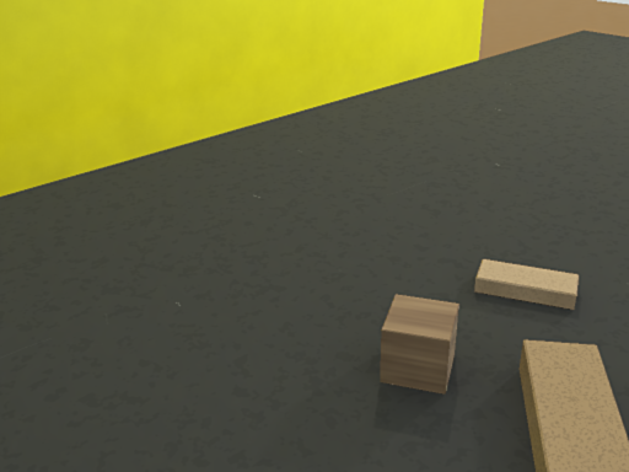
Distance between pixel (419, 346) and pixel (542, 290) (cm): 9.9
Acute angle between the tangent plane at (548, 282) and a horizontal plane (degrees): 0
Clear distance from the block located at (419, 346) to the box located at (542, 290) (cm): 5.8
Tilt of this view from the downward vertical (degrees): 62
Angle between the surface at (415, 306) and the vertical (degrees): 90
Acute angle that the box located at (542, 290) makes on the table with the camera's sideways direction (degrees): 22
